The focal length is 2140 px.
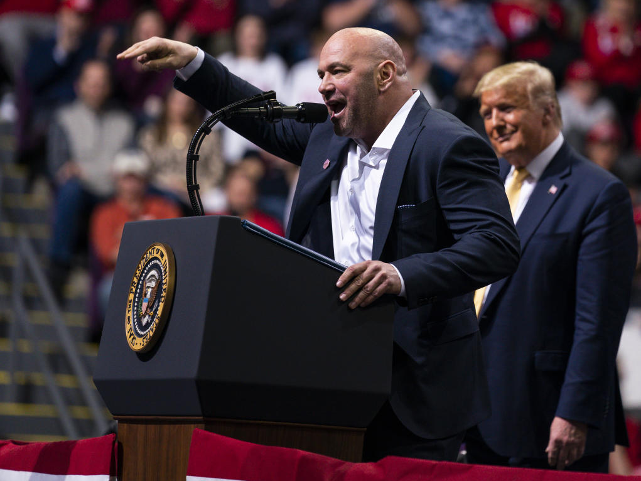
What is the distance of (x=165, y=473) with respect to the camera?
4411mm

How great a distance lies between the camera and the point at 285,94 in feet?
53.4

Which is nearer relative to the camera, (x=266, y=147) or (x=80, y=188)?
(x=266, y=147)

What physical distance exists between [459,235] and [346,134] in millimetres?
481

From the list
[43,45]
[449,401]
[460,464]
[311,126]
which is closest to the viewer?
[460,464]

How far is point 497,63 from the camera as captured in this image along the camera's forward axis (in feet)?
53.3

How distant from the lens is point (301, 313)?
442 cm

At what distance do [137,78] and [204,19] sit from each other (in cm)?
131

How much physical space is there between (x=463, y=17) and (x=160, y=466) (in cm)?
1419

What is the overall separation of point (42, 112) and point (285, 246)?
10660 millimetres

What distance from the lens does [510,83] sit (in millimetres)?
6743

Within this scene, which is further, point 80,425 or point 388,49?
point 80,425

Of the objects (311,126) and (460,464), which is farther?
(311,126)

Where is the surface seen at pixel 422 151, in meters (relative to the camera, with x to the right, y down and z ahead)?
(0.25, -0.21, 5.14)

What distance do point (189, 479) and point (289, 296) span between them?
1.45 ft

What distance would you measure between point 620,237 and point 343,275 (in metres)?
2.20

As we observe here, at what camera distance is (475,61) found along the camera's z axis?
16283mm

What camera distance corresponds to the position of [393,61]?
5.34 meters

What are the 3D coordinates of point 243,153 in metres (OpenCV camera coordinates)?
(-0.56, -0.63, 15.40)

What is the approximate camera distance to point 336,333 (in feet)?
14.7

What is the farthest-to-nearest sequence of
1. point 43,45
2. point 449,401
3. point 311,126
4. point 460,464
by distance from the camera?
1. point 43,45
2. point 311,126
3. point 449,401
4. point 460,464

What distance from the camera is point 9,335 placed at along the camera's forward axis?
43.2ft

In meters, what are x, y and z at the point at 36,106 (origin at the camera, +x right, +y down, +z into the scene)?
(-1.99, -0.94, 15.01)
